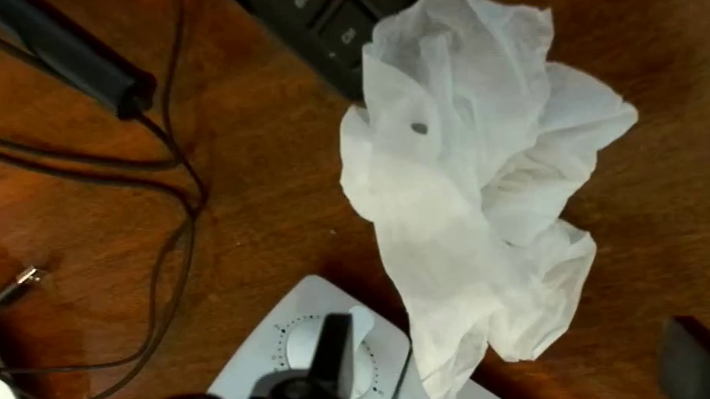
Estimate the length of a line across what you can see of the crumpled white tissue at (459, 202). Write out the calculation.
True size ≈ 11.1 cm
Opposite edges: (342, 166), (595, 244)
Size in the image = sqrt((595 - 342)^2 + (244 - 166)^2) = 265 px
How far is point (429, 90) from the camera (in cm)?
20.0
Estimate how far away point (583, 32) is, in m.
0.210
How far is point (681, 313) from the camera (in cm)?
25.9
